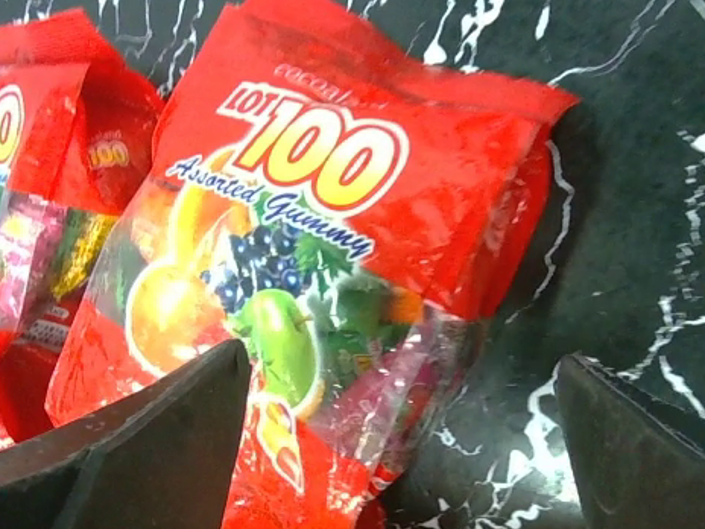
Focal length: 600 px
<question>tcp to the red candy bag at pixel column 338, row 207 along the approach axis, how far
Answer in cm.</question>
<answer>4.1cm.</answer>
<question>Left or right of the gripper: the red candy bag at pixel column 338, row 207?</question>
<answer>Left.</answer>
